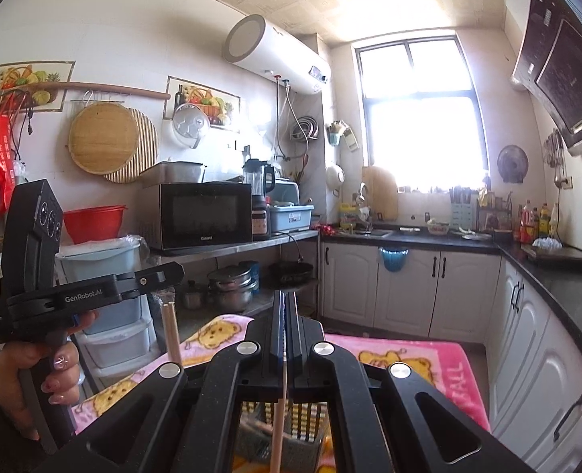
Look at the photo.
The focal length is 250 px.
**farther from camera: point (425,263) or point (440,179)? Reply in plain English.**
Farther: point (440,179)

**Roughly how far is point (302,115) from point (440,179) in the actual scene? Reply in plain English.**
1297 mm

**If you stretched a string from point (297,332) straight to point (212,237), how long would it be? Reply in plain English.**
They're about 935 mm apart.

**What's the z-distance of point (297,332) from the camera? Reply in plain English.**
Its depth is about 90 mm.

